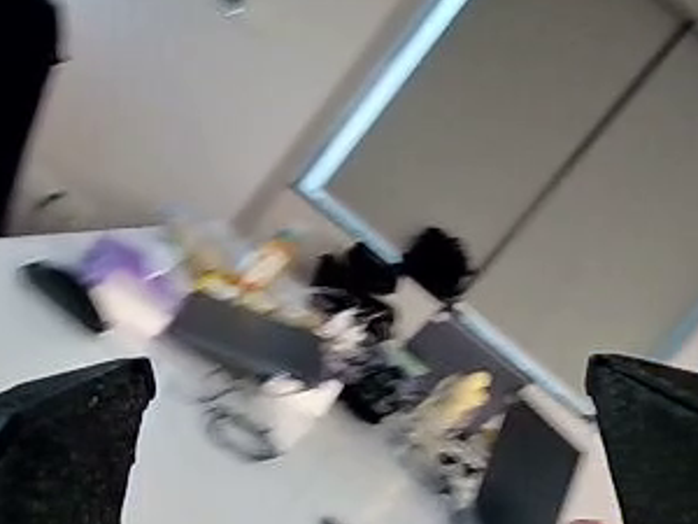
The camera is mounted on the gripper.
Query: By how much does the camera's distance to the point at column 182, row 376 exceed its distance to the point at column 73, row 343 (cm)?
Result: Depth difference is 12.4 cm.
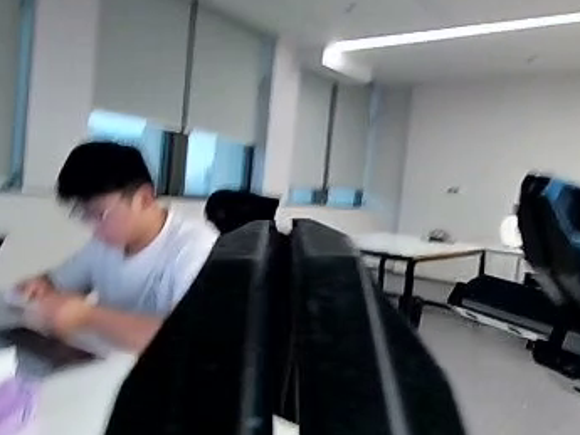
Query: By how much does the camera's distance to the point at column 83, row 284 exceed its distance to the point at column 111, row 330 (cm)?
Result: Depth difference is 22.1 cm.
